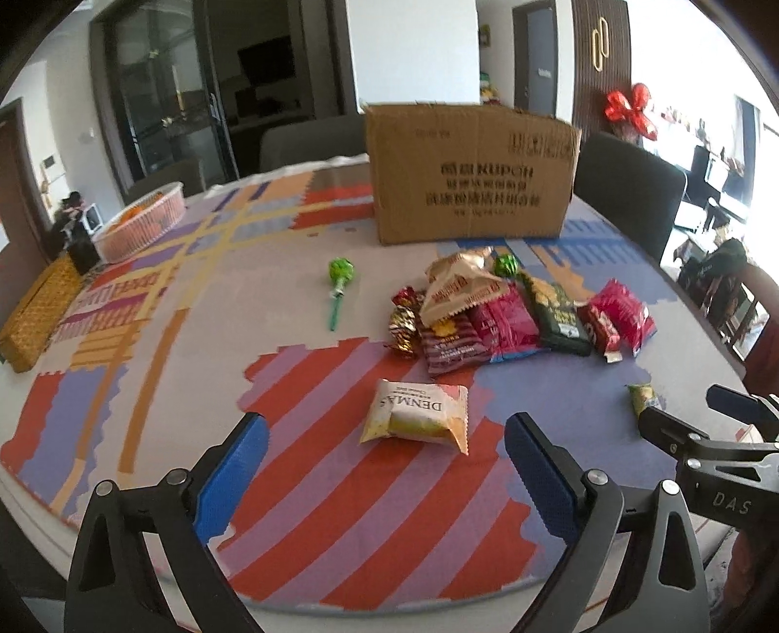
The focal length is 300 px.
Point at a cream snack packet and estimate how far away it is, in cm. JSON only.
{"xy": [416, 414], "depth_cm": 15.9}
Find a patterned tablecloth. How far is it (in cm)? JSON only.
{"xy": [146, 341], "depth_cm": 25.8}
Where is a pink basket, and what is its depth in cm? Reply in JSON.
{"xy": [141, 219], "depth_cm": 40.9}
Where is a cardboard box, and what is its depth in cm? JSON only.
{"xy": [472, 175], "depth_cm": 26.7}
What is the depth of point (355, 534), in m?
0.137
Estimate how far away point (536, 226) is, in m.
0.312
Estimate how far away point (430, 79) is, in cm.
103.5
